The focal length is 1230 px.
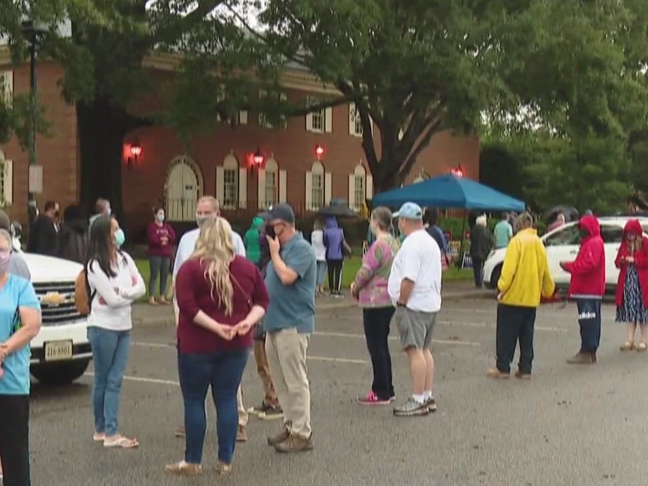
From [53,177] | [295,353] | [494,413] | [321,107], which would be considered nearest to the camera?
[295,353]

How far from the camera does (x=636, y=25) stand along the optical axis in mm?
34081

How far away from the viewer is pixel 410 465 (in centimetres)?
808

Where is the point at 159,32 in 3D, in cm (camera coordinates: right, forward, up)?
(-378, 2846, 486)

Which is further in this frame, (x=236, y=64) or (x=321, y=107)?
(x=321, y=107)

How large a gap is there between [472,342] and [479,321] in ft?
10.8

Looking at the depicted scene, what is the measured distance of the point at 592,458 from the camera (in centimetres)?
831

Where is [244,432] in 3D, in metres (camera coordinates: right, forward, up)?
(-0.59, 9.15, -1.40)

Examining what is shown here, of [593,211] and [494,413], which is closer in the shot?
[494,413]

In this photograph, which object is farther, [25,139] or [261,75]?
[261,75]

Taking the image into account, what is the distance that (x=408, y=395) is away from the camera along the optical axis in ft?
36.8

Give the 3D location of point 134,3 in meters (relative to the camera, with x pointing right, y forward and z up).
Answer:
(-4.23, 27.56, 5.36)

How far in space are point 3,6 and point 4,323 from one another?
16.4 m

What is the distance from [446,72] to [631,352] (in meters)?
13.7

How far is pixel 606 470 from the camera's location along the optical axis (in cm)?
789

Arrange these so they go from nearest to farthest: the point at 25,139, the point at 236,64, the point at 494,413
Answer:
1. the point at 494,413
2. the point at 25,139
3. the point at 236,64

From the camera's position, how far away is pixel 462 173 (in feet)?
181

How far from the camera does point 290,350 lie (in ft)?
28.1

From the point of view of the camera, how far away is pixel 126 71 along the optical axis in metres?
29.4

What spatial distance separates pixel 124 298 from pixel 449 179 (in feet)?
65.5

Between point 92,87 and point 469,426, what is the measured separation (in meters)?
19.5

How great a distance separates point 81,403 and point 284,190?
129ft

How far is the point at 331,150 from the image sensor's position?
5170 centimetres
